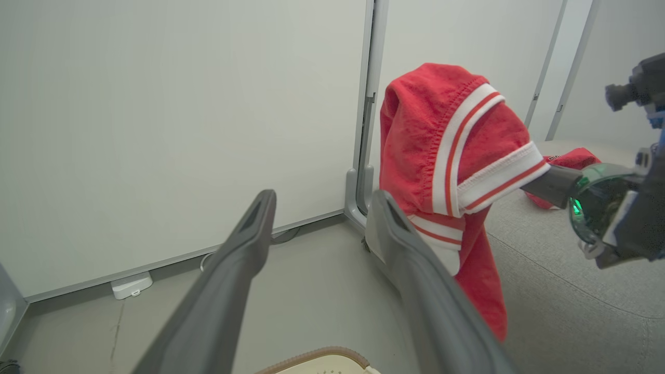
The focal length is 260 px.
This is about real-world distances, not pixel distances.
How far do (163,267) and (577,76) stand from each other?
1.88 meters

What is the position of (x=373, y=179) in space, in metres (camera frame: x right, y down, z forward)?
(0.157, 0.001, 0.976)

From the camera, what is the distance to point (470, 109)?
16.4 centimetres

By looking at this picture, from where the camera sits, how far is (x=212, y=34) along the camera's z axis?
0.55 m

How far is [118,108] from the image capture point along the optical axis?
519 mm

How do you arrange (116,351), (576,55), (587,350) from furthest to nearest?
1. (576,55)
2. (116,351)
3. (587,350)

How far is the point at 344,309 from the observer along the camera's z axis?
0.66m

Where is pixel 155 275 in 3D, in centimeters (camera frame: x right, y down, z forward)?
(-53.5, 28.7, 74.3)

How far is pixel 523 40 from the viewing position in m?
1.08

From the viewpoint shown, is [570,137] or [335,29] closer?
[335,29]

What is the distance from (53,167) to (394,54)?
92.3cm

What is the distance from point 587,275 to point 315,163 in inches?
26.16

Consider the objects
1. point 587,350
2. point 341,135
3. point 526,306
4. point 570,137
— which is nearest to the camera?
point 587,350

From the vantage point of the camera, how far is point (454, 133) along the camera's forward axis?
167 mm

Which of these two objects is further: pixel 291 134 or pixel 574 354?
pixel 291 134

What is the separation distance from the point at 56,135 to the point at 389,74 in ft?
2.83

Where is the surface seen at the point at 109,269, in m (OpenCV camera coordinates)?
(-0.581, 0.234, 0.629)

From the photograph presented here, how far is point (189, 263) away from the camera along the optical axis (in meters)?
0.79

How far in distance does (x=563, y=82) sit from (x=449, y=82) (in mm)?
1513

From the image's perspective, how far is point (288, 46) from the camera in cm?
64.3

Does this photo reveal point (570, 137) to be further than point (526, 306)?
Yes

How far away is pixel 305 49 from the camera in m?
0.67

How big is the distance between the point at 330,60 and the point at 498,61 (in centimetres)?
80.5
